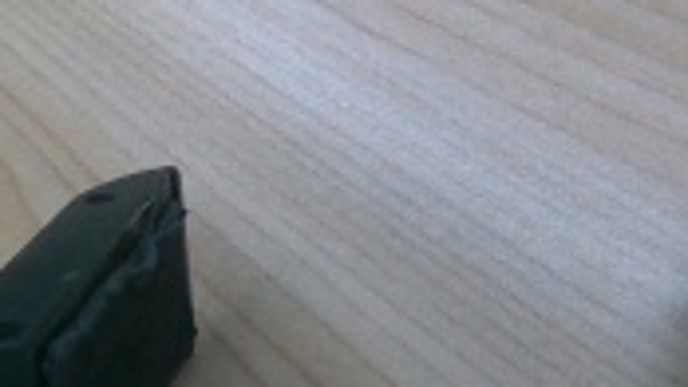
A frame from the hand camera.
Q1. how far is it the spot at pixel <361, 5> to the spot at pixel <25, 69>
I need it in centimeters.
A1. 5.0

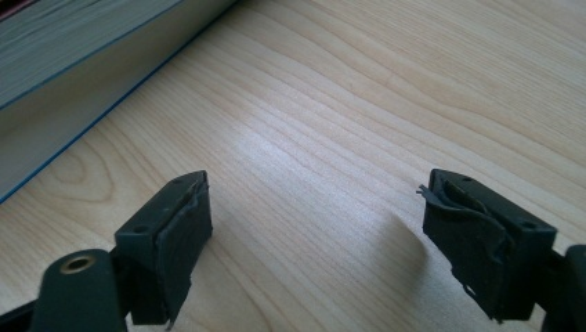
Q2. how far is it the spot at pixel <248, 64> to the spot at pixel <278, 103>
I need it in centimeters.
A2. 2.8

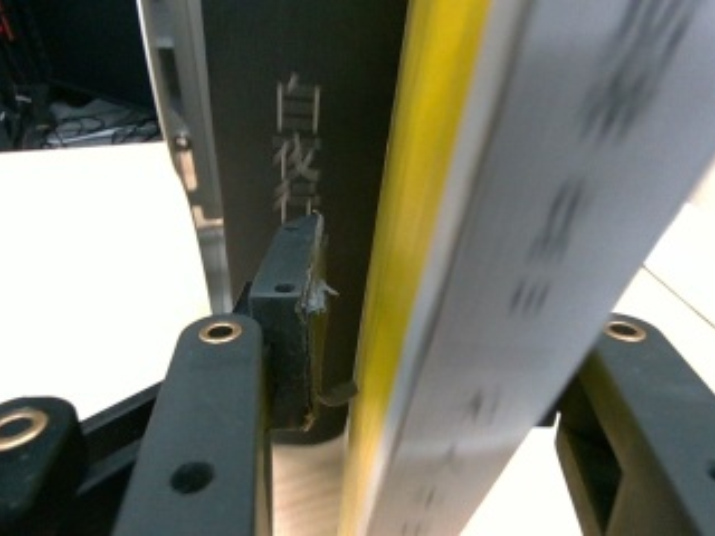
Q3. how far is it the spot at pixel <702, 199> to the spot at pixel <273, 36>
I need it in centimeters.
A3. 34.2

